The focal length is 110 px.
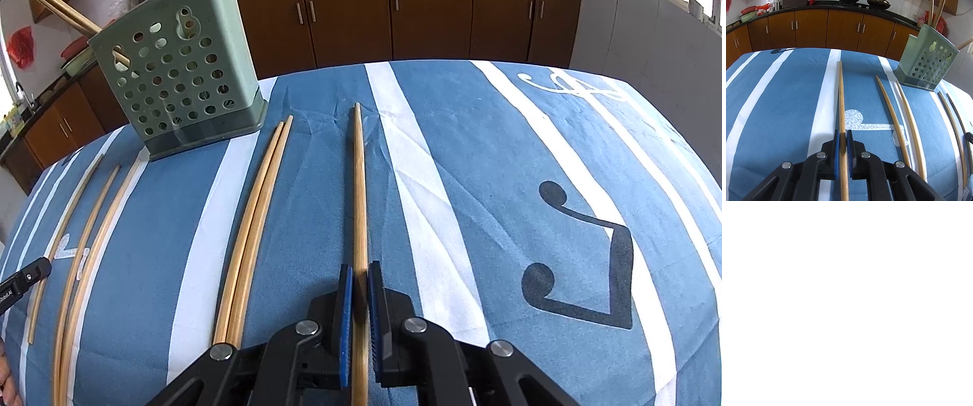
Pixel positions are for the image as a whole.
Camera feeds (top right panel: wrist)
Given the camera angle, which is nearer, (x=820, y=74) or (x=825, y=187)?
(x=825, y=187)

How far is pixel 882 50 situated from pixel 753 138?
1489 millimetres

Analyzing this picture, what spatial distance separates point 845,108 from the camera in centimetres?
16.0

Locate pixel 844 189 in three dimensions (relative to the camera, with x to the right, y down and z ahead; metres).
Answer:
(-0.003, 0.088, 0.086)

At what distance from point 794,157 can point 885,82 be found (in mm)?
212

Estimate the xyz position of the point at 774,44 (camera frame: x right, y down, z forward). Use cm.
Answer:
(-97.4, -77.0, 109.5)

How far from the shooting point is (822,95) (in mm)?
169

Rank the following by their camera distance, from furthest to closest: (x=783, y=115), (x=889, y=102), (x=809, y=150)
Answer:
(x=889, y=102)
(x=783, y=115)
(x=809, y=150)

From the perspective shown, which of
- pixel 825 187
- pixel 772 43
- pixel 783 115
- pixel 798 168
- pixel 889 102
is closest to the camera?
pixel 798 168

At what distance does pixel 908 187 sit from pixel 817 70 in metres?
0.23

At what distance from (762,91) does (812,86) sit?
0.309 ft

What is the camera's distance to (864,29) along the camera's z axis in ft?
3.59

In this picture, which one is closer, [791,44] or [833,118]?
[833,118]

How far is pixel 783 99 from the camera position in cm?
15.1

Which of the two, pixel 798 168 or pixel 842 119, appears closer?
pixel 798 168

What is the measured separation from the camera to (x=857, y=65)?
0.819 feet

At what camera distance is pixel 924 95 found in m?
0.23

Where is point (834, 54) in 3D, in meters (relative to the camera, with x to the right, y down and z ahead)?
(-0.036, -0.117, 0.268)

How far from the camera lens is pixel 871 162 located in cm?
6.6

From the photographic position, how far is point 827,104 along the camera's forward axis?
159 millimetres

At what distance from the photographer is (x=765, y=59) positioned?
8.76 inches

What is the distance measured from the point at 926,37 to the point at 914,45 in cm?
3.6

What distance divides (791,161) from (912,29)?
5.244ft
